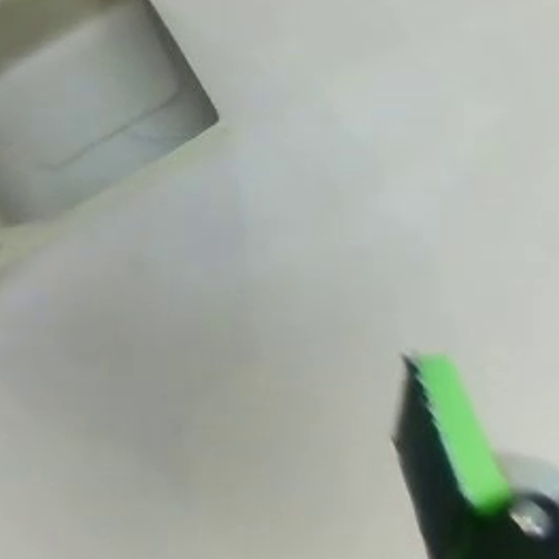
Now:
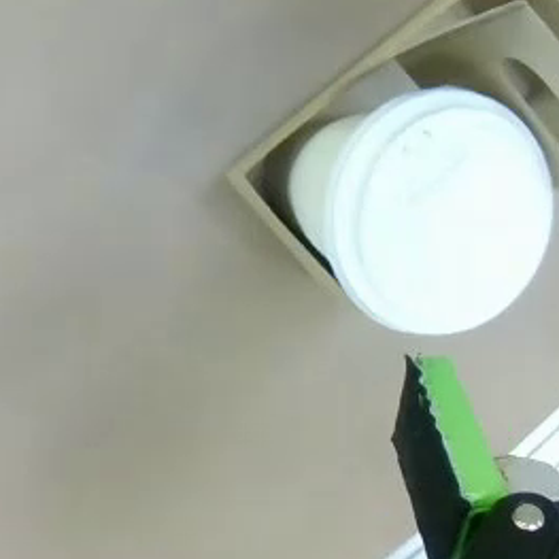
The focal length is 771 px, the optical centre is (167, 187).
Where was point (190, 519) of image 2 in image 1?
out of view
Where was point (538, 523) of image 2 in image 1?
on the gripper
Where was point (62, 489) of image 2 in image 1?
out of view
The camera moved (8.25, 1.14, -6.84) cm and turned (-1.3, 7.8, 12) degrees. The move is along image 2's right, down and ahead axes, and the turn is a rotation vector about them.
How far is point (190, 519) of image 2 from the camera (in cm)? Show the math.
Same point in image 1: out of view, so can't triangulate
Depth: about 43.4 cm
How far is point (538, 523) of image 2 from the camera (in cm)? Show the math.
Same point in image 1: it moves with the camera, so can't triangulate
Depth: about 8.8 cm
